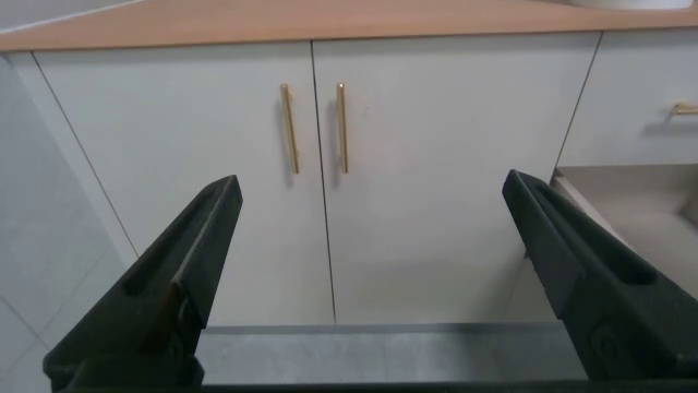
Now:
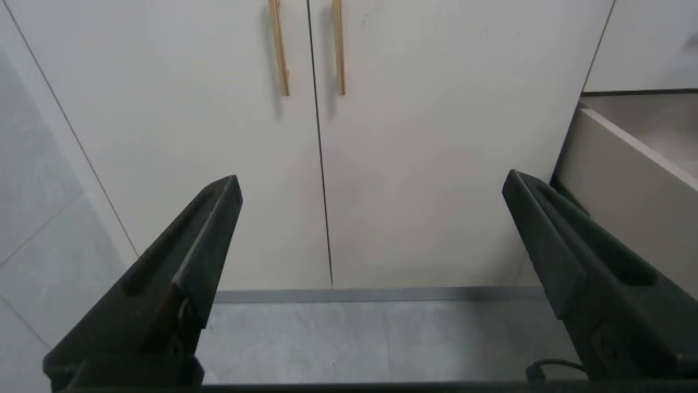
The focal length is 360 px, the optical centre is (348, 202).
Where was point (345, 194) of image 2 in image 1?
[347, 247]
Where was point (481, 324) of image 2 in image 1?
[471, 355]
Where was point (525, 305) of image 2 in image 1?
[512, 336]
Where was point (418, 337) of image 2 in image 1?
[413, 368]
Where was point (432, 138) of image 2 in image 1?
[425, 202]
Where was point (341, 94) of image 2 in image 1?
[345, 172]
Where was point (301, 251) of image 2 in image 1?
[307, 293]
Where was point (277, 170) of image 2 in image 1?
[286, 228]
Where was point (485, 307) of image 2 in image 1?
[476, 338]
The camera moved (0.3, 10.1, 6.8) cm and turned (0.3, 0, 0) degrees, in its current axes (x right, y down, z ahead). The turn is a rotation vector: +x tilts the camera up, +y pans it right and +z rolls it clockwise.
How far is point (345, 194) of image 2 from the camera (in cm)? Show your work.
Same point in image 1: (347, 247)
Lens distortion: small
With the camera's turn undone = (347, 247) rotated by (-0.3, 0, 0) degrees = (347, 249)
Parallax in y = 249 − 194 = 55 px
Pixels from centre = 249 − 202 = 47 px
Depth = (focal length × move down − pixels from centre × move ahead) ÷ parallax = (360 × 10.1 − 47 × 6.8) ÷ 55 = (3636 − 319.6) ÷ 55 = 3316.4 ÷ 55 = 60.3 cm
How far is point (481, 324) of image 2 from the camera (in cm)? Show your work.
Same point in image 1: (471, 355)
Lens distortion: small
With the camera's turn undone = (471, 355) rotated by (-0.3, 0, 0) degrees = (471, 357)
Parallax in y = 357 − 324 = 33 px
Pixels from centre = 357 − 202 = 155 px
Depth = (focal length × move down − pixels from centre × move ahead) ÷ parallax = (360 × 10.1 − 155 × 6.8) ÷ 33 = (3636 − 1054) ÷ 33 = 2582 ÷ 33 = 78.2 cm
